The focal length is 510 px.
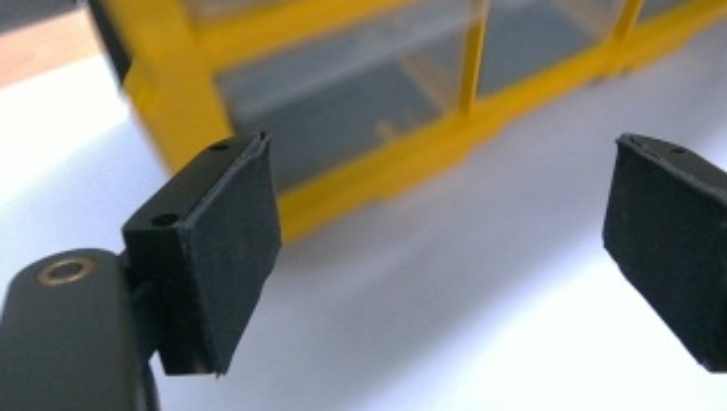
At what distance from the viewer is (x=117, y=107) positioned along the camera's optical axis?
0.324 meters

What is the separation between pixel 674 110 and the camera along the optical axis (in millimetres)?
297

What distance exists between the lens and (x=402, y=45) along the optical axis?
0.201m

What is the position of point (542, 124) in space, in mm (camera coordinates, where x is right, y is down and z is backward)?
(108, -49, -295)

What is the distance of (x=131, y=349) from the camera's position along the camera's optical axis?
6.4 centimetres

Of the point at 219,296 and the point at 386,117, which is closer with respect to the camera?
the point at 219,296

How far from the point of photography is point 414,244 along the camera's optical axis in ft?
0.826

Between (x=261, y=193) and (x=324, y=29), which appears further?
(x=324, y=29)

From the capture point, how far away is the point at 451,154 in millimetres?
268

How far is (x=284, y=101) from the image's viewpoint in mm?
200

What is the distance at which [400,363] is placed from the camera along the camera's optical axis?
0.217m

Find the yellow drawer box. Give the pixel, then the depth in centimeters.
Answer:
(305, 61), 18.4 centimeters

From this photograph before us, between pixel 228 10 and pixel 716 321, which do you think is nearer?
pixel 716 321

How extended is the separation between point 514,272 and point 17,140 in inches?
11.42

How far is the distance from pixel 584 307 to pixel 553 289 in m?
0.016

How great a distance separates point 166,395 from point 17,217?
13.5cm

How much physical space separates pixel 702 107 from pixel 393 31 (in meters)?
0.226

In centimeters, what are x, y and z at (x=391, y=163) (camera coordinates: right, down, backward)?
(1.5, -2.1, -25.3)
